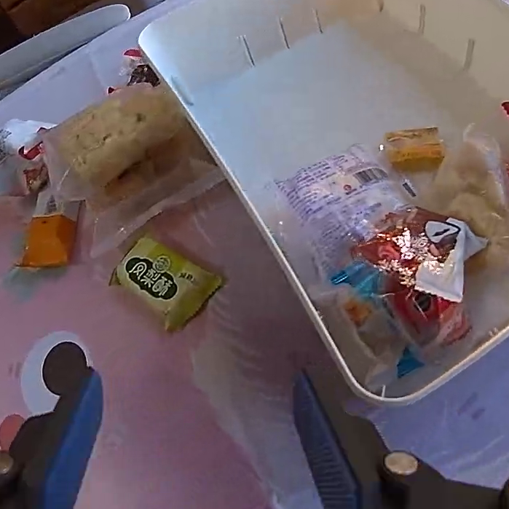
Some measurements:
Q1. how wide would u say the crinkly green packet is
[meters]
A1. 0.042

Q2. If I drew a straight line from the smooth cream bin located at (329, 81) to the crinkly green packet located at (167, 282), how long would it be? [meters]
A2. 0.218

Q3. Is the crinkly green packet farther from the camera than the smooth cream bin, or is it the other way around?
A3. smooth cream bin

